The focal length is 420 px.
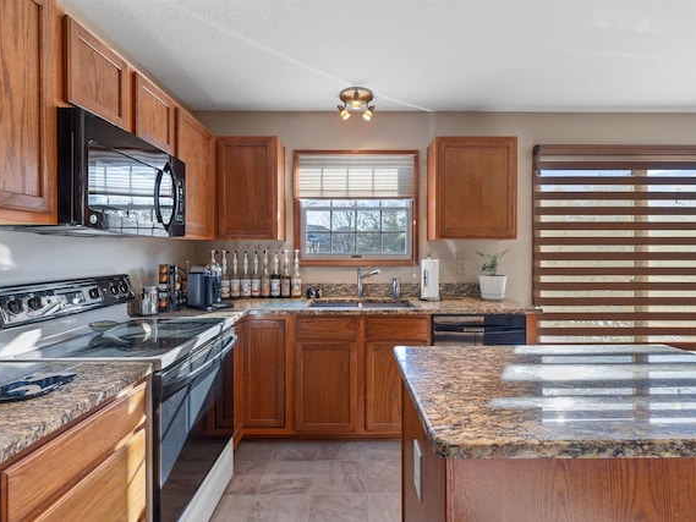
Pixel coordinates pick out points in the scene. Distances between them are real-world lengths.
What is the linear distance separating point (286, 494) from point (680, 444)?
1.97m

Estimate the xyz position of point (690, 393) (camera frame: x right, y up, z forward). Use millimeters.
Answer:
(815, -314, 973)

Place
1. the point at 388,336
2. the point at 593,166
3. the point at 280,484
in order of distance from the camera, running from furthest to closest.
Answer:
the point at 593,166 → the point at 388,336 → the point at 280,484

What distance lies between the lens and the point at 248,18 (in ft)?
6.79

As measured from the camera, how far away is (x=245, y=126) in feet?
11.2

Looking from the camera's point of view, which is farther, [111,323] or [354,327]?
[354,327]

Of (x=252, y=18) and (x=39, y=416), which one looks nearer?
(x=39, y=416)

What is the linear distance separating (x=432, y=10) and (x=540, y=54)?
827mm

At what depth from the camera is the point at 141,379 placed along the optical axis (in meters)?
1.40

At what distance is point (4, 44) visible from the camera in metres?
1.21

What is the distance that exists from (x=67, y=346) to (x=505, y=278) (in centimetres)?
275

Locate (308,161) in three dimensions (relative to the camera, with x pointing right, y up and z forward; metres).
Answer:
(-0.32, 0.81, 3.41)

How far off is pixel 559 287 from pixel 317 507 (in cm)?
244

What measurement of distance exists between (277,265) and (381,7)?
6.54 feet

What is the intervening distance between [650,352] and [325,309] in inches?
68.8

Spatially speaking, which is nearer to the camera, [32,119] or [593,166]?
[32,119]

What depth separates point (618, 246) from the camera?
3298mm

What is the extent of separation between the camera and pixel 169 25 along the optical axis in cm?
215

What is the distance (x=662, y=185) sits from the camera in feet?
10.8

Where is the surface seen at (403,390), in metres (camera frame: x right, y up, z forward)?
(0.19, -0.45, 1.44)

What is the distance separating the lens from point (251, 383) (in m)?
2.73

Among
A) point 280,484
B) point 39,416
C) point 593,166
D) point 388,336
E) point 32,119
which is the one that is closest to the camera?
point 39,416

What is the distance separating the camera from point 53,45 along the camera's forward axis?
1.42m
